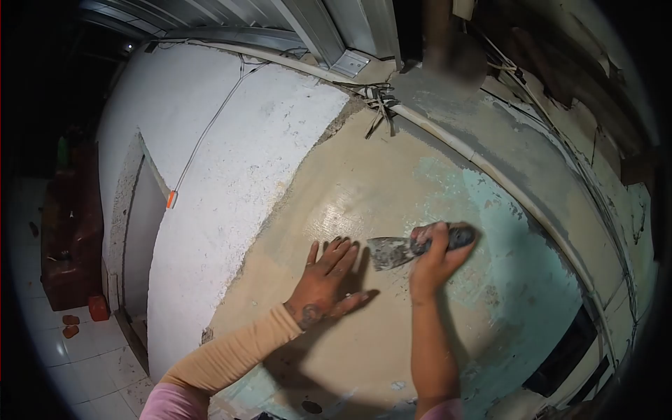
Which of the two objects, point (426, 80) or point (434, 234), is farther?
point (426, 80)

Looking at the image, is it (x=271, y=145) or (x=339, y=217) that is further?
(x=271, y=145)

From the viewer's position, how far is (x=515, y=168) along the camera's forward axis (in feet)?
1.124

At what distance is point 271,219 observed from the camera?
0.463m

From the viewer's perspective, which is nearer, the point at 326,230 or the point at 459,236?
the point at 459,236

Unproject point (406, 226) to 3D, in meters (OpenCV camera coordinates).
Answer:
(0.132, 0.026, 0.396)

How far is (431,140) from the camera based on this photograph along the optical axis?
389 mm

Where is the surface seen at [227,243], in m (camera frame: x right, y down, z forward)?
(-0.282, 0.078, 0.497)

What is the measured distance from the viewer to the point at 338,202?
42.6 centimetres

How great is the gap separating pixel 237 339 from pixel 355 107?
492 millimetres

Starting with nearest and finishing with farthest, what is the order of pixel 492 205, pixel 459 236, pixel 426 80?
pixel 459 236 → pixel 492 205 → pixel 426 80

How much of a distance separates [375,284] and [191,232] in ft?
1.791

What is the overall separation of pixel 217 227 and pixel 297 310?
0.347m

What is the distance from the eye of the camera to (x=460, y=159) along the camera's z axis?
37.1 centimetres

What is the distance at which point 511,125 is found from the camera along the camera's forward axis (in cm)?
34.1

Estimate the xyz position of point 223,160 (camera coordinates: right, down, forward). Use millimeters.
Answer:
(-313, -143, 520)

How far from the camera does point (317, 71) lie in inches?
16.93

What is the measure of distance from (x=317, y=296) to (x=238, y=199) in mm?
324

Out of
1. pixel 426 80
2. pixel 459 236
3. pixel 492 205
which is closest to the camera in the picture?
pixel 459 236

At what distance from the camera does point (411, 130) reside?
0.398 meters

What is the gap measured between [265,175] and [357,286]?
1.046ft

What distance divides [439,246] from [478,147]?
0.252 m

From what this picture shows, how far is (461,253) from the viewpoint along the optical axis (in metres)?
0.272
